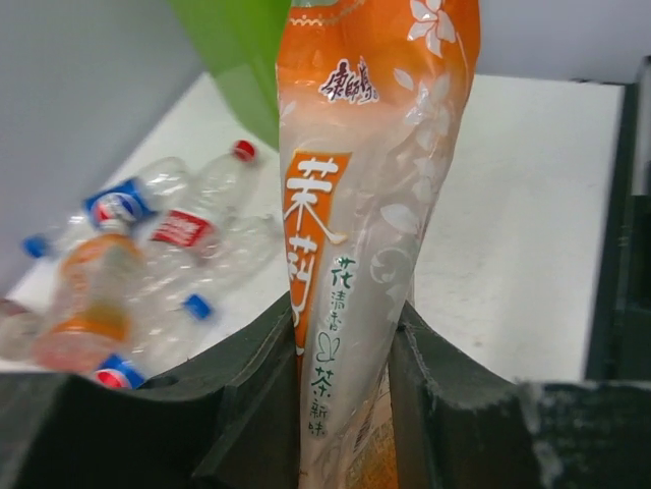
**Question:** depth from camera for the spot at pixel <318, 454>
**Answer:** 11.0 centimeters

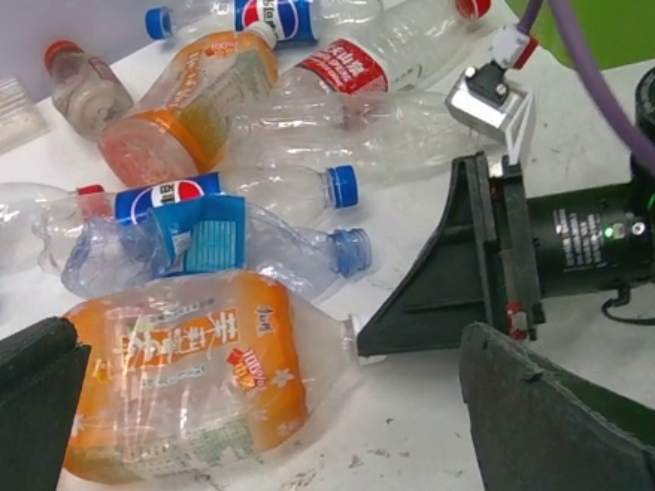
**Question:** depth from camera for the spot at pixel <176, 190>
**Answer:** 44.7 centimeters

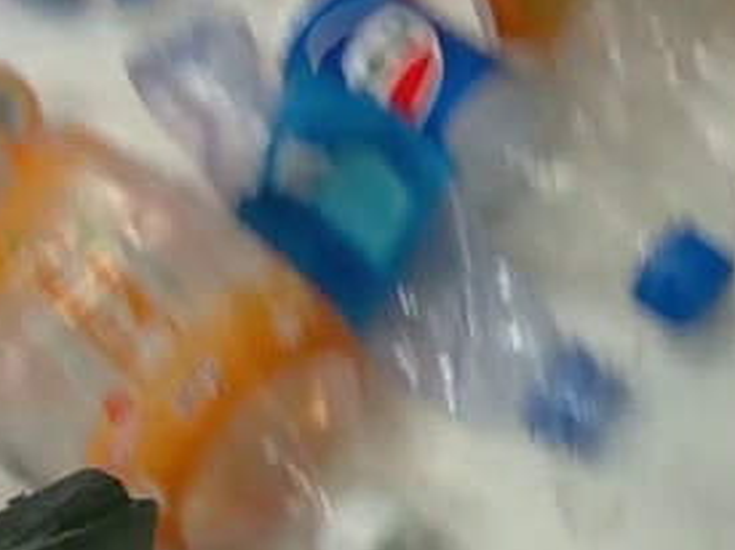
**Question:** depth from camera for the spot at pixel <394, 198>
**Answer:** 37.7 centimeters

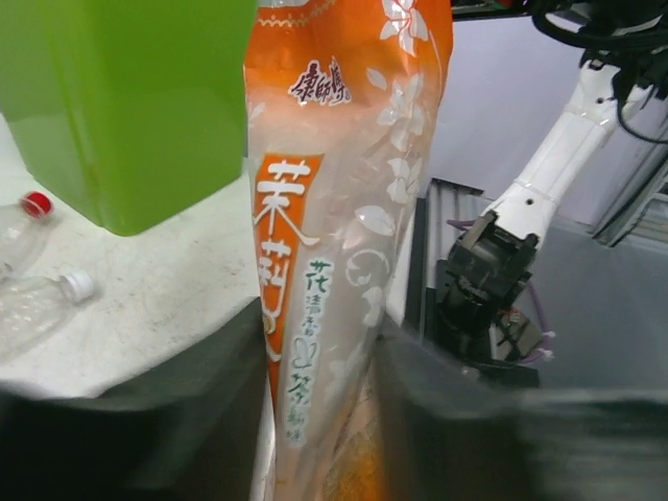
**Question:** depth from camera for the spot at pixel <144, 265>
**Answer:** 54.7 centimeters

